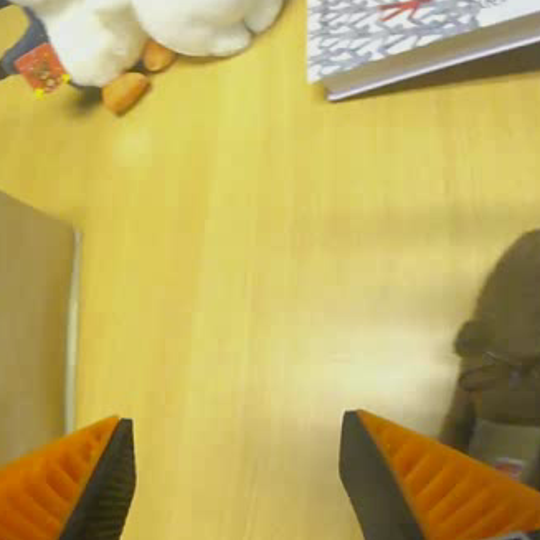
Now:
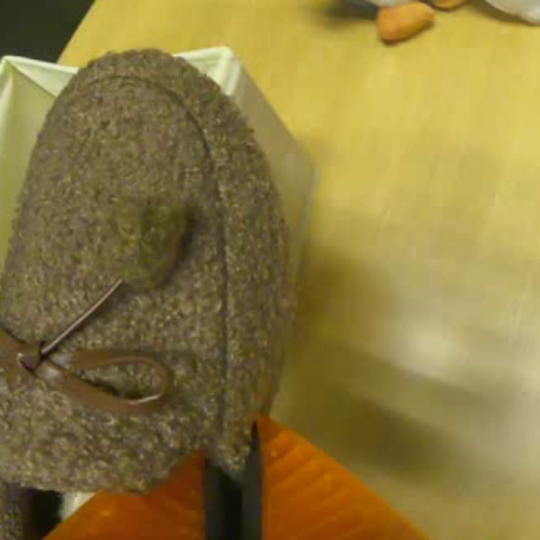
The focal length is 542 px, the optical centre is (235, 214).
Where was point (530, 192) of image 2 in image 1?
[239, 198]
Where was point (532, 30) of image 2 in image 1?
[228, 61]
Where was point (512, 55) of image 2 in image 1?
[214, 88]
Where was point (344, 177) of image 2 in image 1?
[100, 233]
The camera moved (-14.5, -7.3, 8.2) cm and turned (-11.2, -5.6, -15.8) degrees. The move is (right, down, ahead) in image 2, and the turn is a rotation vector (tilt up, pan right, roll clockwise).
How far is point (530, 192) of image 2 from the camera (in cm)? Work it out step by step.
Match in image 1: (239, 198)
Lens distortion: too large to triangulate
Depth by eye ≈ 34.0 cm
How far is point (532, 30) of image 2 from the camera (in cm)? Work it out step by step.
Match in image 1: (228, 61)
Lens distortion: too large to triangulate
Depth by eye ≈ 37.3 cm
